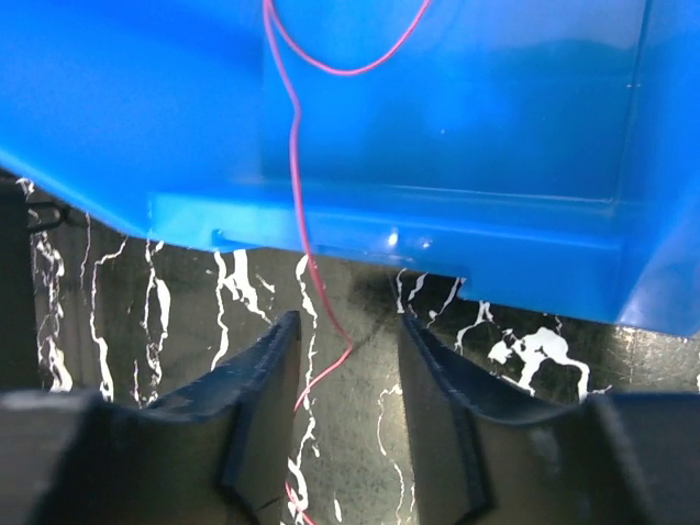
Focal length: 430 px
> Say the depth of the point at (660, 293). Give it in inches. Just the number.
2.6
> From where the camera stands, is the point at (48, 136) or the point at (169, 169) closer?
point at (48, 136)
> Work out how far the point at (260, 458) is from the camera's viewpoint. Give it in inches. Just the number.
3.2
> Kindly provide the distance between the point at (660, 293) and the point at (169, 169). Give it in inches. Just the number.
5.3
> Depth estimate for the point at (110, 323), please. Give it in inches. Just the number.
9.9
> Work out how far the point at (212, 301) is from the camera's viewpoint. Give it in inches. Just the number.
8.2
